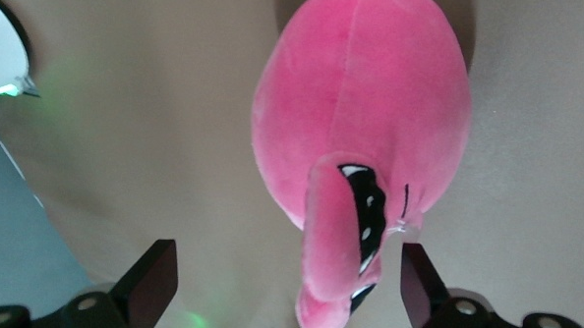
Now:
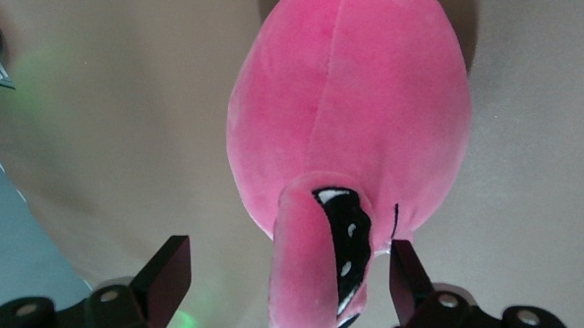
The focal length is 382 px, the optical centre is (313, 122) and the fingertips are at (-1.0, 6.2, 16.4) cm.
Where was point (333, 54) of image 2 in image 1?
[350, 53]
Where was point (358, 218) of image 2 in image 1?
[375, 192]
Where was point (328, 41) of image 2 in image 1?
[345, 42]
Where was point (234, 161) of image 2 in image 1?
[260, 151]
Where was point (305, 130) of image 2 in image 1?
[326, 119]
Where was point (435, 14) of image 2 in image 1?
[437, 18]
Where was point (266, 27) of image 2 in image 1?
[288, 32]
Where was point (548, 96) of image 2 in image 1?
[541, 92]
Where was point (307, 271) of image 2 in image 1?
[336, 229]
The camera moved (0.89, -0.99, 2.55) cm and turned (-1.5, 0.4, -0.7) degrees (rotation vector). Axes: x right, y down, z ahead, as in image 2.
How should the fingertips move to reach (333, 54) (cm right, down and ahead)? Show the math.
Match in image 1: (350, 53)
Lens distortion: small
Without the rotation = (350, 53) rotated by (1.5, -0.4, 0.7) degrees = (348, 43)
Parallax in x = 348 - 333 = 15 px
Pixels from centre = 348 - 313 = 35 px
Depth = (focal length * move right - pixels from centre * move ahead) / parallax = (382 * 0.89 - 35 * 2.55) / 15 = (339.98 - 89.25) / 15 = 250.73 / 15 = 16.7 cm
Right of the camera = (x - centre x) * depth / focal length = (333 - 313) * 16.7 / 382 = 0.9 cm
Down from the camera = (y - centre y) * depth / focal length = (54 - 122) * 16.7 / 382 = -3.0 cm
From the fingertips = (right, down, depth) - fingertips = (0.9, -3.0, 16.7) - (-1.0, 6.2, 16.4) = (1.9, -9.2, 0.3) cm
Would the fingertips close on that exact spot? no
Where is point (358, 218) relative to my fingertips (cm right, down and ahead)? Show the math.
Match in image 1: (375, 192)
Lens distortion: small
Without the rotation = (375, 192) rotated by (1.5, -0.4, 0.7) degrees = (371, 182)
Parallax in y = 182 - 218 = -36 px
Pixels from centre = 182 - 122 = 60 px
Depth = (focal length * move down - pixels from centre * move ahead) / parallax = (382 * (-0.99) - 60 * 2.55) / (-36) = (-378.18 - 153) / (-36) = -531.18 / (-36) = 14.8 cm
Right of the camera = (x - centre x) * depth / focal length = (358 - 313) * 14.8 / 382 = 1.7 cm
Down from the camera = (y - centre y) * depth / focal length = (218 - 122) * 14.8 / 382 = 3.7 cm
From the fingertips = (right, down, depth) - fingertips = (1.7, 3.7, 14.8) - (-1.0, 6.2, 16.4) = (2.7, -2.5, -1.6) cm
Would the fingertips close on that exact spot? no
